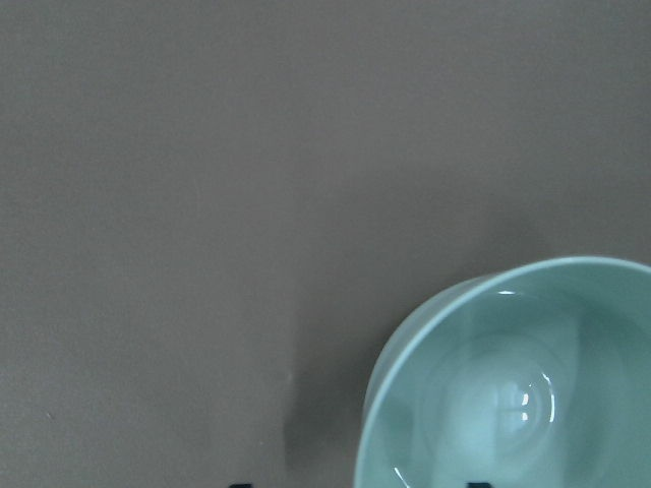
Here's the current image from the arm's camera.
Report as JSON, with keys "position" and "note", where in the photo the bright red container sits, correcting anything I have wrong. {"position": "lower right", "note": "The container is pale blue-green, not bright red."}
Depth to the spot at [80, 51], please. 15.4 centimeters
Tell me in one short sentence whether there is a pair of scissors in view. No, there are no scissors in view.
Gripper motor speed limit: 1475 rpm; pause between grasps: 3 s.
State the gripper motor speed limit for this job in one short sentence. The gripper motor speed limit is 1475 rpm.
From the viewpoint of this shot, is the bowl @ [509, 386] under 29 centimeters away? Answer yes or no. Yes
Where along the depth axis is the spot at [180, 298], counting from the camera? 16.4 centimeters
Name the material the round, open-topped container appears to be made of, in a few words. Smooth, glossy plastic or ceramic
